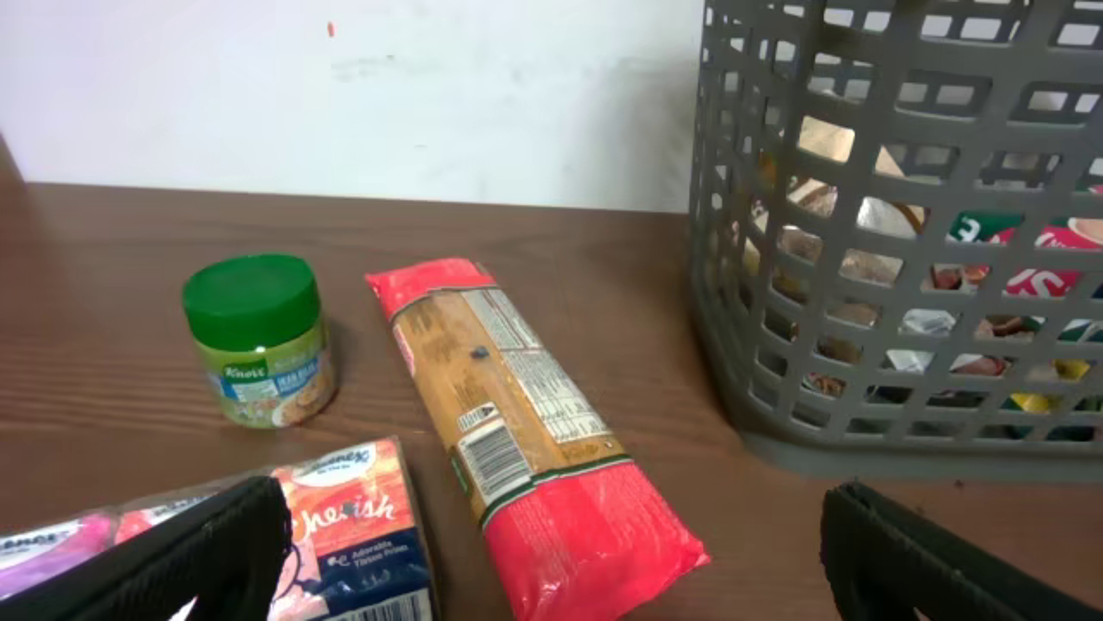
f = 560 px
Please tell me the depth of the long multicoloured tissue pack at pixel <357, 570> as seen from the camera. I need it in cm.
Roughly 20 centimetres.

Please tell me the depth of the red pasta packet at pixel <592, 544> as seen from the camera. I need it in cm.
Roughly 24 centimetres.

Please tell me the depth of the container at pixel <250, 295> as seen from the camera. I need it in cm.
Roughly 29 centimetres.

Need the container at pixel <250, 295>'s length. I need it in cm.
Roughly 10 centimetres.

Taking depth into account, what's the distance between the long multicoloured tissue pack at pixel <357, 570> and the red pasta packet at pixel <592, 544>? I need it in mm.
Roughly 95 millimetres.

